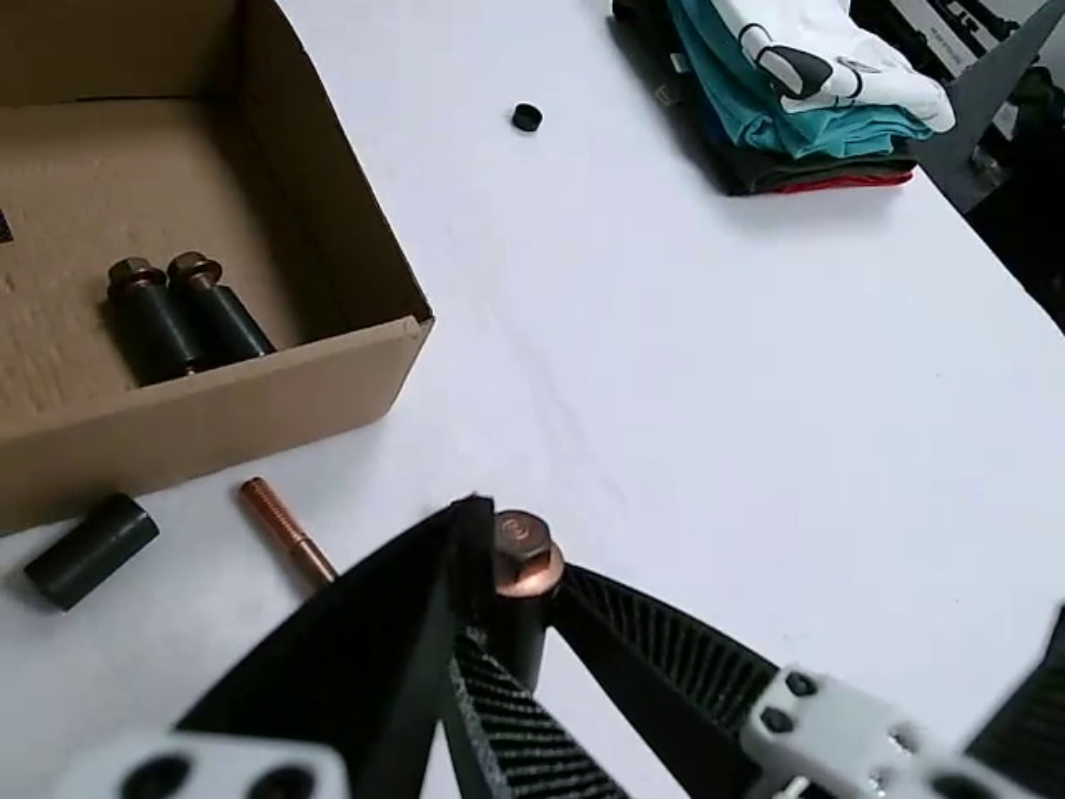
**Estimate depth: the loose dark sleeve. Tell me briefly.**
Somewhere near 22.6 cm.

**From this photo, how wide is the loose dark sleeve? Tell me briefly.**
The loose dark sleeve: about 1.7 cm.

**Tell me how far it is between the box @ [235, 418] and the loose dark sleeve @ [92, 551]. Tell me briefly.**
Roughly 5.6 cm.

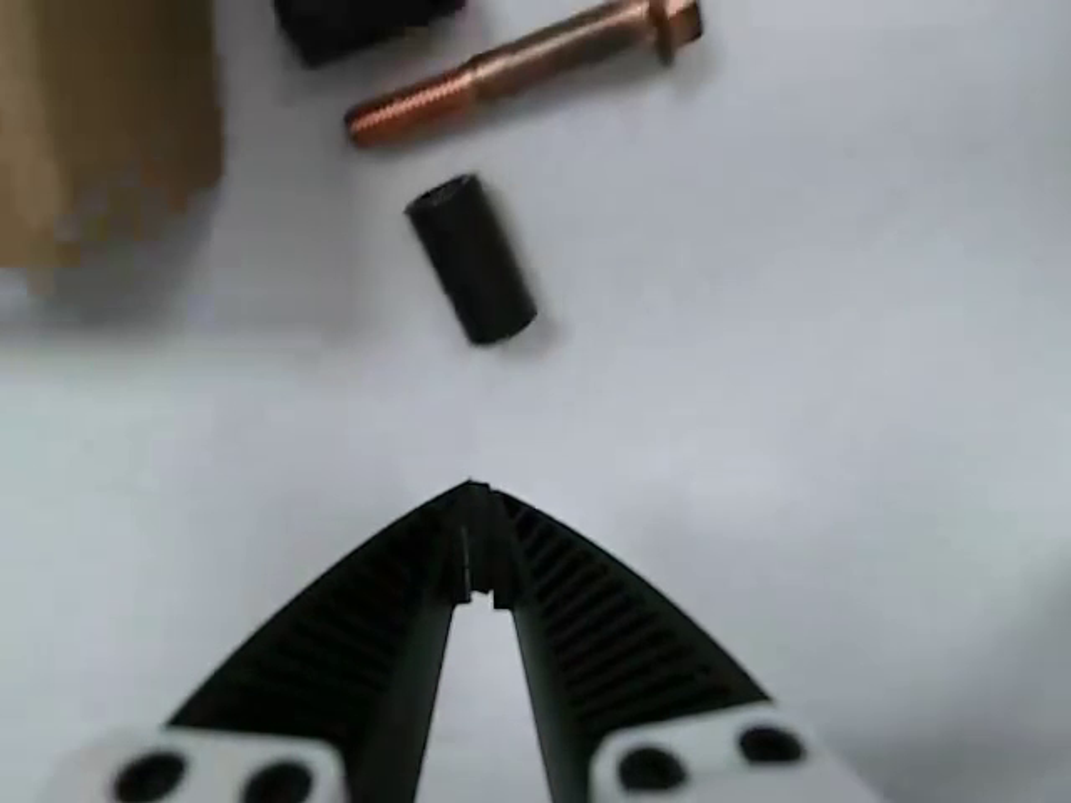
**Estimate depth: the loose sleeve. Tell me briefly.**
Somewhere near 16.7 cm.

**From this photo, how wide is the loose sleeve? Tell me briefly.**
The loose sleeve: about 1.8 cm.

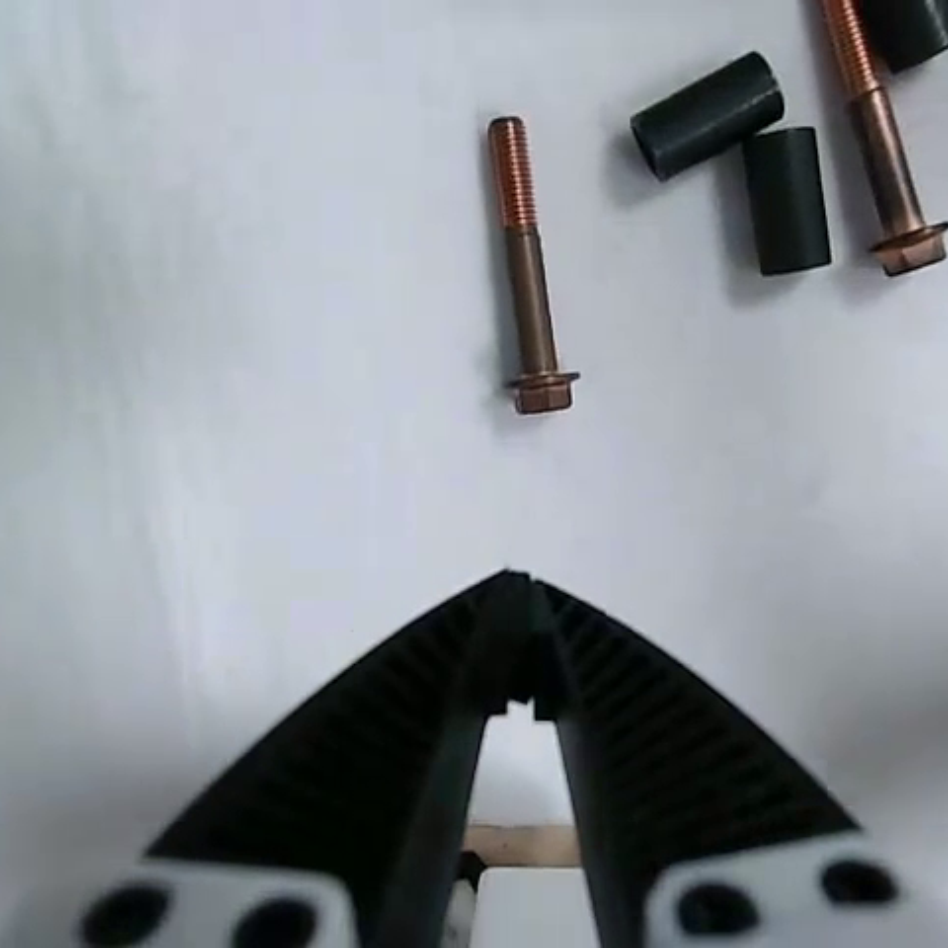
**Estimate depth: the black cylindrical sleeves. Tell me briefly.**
Somewhere near 22.0 cm.

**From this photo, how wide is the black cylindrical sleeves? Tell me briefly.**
The black cylindrical sleeves: about 1.7 cm.

